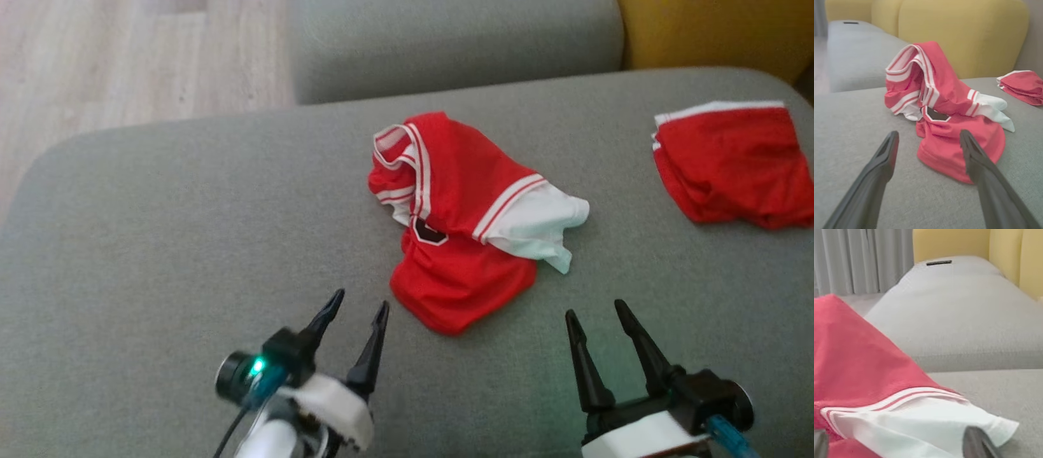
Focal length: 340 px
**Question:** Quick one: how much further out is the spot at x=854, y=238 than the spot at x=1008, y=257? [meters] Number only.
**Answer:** 2.01

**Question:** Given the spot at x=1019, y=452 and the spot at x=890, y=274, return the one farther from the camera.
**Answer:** spot at x=890, y=274

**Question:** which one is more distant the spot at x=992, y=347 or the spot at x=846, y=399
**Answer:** spot at x=992, y=347

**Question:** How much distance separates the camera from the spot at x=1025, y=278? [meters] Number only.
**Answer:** 1.55

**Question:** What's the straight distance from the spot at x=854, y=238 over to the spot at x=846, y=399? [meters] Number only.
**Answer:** 3.88

